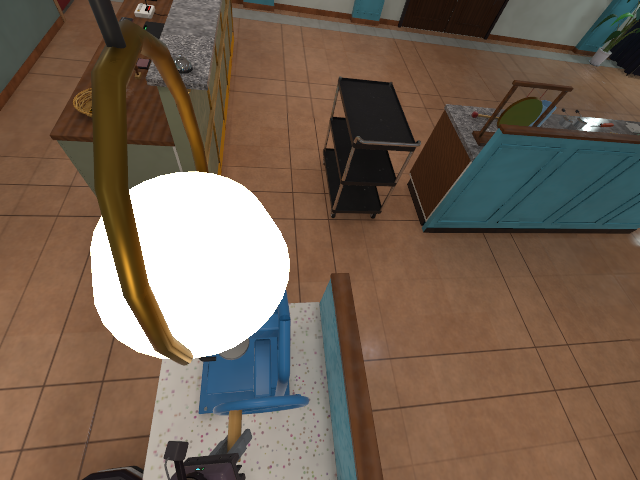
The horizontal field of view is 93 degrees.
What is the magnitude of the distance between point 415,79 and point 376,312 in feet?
11.657

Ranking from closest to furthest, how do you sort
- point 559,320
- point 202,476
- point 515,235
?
1. point 202,476
2. point 559,320
3. point 515,235

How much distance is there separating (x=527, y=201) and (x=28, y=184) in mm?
4048

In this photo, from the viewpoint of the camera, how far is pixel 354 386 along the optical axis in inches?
36.42

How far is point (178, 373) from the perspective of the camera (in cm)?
111.6

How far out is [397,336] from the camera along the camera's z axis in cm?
220.9

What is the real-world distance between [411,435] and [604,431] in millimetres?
1408

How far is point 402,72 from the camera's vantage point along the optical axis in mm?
4304

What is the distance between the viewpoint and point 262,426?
107.0 cm

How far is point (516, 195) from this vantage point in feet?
7.913

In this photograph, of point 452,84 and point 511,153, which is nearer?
point 511,153

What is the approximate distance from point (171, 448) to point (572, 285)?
3.375 m

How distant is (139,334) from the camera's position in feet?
0.612

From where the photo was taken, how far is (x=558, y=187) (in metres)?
2.401

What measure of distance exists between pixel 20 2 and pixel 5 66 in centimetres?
75.5

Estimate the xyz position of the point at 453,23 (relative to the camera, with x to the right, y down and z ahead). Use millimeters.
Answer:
(2279, -3697, 5160)

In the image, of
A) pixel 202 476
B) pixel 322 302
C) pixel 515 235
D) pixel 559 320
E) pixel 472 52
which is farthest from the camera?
pixel 472 52

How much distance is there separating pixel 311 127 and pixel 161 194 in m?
3.356

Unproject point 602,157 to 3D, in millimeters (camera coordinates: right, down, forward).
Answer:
(2008, -587, 2148)

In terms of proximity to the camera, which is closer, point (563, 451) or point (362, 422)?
point (362, 422)

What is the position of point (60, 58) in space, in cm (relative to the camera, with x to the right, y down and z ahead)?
(-281.5, -196.9, 327.8)

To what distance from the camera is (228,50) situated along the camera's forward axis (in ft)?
11.342

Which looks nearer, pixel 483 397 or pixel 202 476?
pixel 202 476
